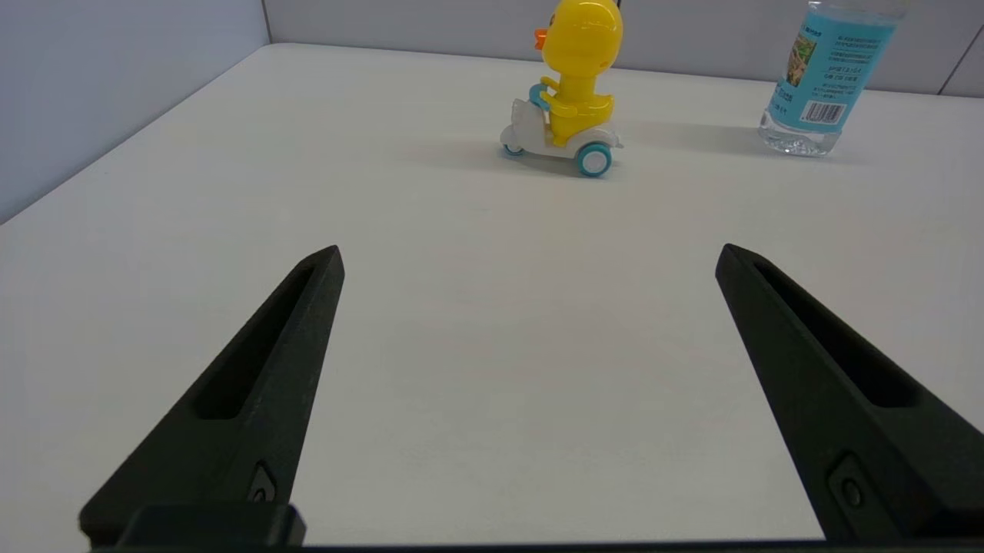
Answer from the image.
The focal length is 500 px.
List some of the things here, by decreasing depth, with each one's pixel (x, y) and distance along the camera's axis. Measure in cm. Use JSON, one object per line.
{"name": "clear plastic bottle", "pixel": [839, 44], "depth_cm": 37.8}
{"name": "yellow duck toy", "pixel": [582, 39], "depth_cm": 33.4}

